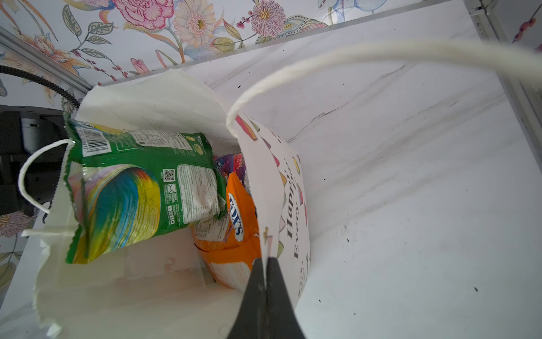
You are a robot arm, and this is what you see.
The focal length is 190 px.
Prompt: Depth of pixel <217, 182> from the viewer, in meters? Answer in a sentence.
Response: That's 0.212 m.

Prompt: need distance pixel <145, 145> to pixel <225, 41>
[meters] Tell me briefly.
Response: About 0.487 m, straight-line.

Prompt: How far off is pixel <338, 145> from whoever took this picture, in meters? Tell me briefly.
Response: Estimated at 0.362 m.

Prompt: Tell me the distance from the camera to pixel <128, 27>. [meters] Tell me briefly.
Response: Roughly 0.523 m.

